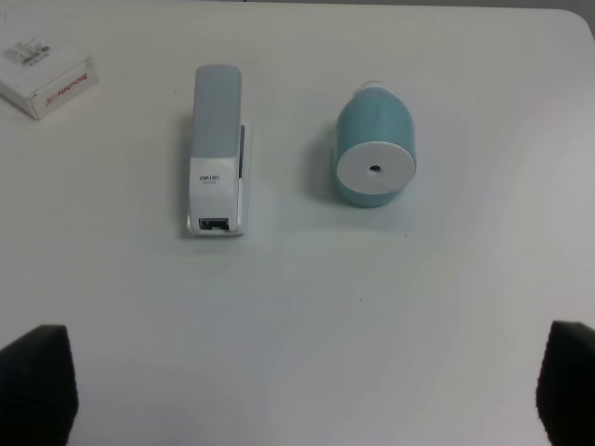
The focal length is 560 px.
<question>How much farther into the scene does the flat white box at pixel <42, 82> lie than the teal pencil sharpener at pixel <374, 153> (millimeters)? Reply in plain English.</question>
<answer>Roughly 106 mm farther from the camera.</answer>
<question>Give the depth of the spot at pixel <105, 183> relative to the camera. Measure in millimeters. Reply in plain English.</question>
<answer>About 491 mm from the camera.</answer>
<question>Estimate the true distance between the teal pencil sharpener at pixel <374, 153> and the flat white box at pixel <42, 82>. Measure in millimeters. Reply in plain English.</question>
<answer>approx 319 mm</answer>
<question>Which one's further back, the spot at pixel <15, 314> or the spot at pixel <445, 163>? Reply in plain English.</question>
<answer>The spot at pixel <445, 163> is the farther one.</answer>
